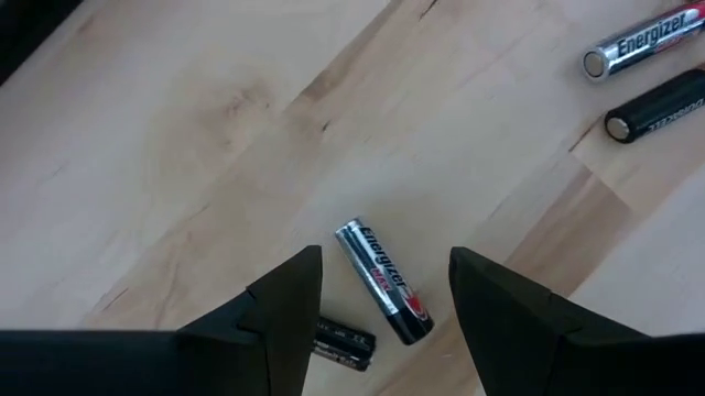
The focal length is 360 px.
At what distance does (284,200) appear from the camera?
0.143m

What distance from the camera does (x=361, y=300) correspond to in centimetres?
14.0

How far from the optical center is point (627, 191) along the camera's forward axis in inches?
5.36

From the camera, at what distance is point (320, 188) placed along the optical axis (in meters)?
0.143

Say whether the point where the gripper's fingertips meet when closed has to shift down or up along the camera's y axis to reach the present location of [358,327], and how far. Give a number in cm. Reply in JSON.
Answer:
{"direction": "down", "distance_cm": 3.0}

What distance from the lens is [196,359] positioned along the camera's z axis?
0.126ft

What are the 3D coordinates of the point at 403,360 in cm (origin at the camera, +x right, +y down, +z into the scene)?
(1.9, 6.2, 13.9)

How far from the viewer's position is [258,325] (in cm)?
6.1

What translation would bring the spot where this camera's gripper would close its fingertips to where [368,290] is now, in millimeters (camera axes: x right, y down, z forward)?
(-5, 16, 31)

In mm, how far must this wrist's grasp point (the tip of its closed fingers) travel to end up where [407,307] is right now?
28

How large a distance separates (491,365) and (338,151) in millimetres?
93

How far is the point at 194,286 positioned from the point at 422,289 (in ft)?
0.301

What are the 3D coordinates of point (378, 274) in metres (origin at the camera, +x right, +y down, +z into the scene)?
(0.008, 0.026, 0.130)

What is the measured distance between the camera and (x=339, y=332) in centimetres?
13.1

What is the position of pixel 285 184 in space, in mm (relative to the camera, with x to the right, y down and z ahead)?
(-28, -7, 144)

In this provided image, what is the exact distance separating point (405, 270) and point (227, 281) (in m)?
0.072

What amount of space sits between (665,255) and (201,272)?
7.14 inches

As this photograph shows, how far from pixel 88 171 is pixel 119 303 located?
57 mm

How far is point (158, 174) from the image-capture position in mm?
146

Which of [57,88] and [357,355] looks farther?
[57,88]

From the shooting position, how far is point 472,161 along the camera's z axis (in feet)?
0.459

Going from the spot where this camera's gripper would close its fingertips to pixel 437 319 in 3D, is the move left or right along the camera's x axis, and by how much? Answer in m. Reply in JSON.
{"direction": "right", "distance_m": 0.022}

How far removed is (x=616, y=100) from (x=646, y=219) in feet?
0.155
